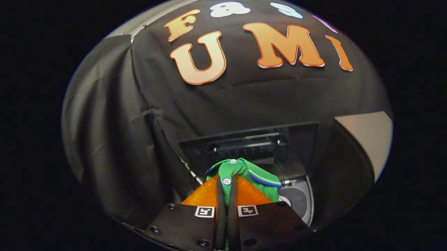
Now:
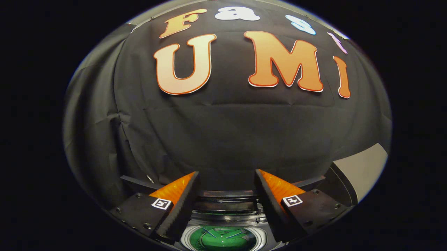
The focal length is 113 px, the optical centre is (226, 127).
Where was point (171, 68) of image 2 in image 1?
[191, 63]
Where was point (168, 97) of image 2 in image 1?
[194, 87]
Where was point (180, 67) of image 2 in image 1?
[198, 62]
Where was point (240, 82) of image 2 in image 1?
[251, 66]
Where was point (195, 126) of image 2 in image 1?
[222, 107]
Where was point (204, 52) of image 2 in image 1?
[216, 47]
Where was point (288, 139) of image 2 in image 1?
[302, 109]
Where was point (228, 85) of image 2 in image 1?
[243, 70]
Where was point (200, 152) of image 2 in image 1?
[230, 129]
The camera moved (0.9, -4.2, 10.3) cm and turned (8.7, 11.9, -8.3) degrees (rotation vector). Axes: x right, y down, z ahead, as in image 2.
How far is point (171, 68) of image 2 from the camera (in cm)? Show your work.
Match in image 1: (191, 63)
Lens distortion: too large to triangulate
Estimated depth: about 40.5 cm
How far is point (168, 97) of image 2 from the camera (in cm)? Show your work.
Match in image 1: (194, 87)
Lens distortion: too large to triangulate
Estimated depth: about 46.4 cm
